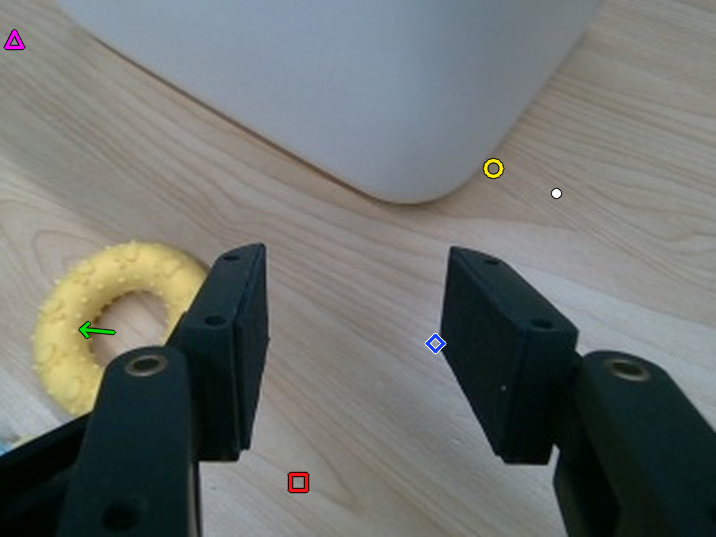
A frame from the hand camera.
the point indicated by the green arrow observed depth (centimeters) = 18
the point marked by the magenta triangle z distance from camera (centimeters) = 26
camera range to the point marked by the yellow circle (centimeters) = 22
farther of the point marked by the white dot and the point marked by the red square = point marked by the white dot
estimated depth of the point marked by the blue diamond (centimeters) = 19
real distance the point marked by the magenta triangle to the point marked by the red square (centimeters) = 29
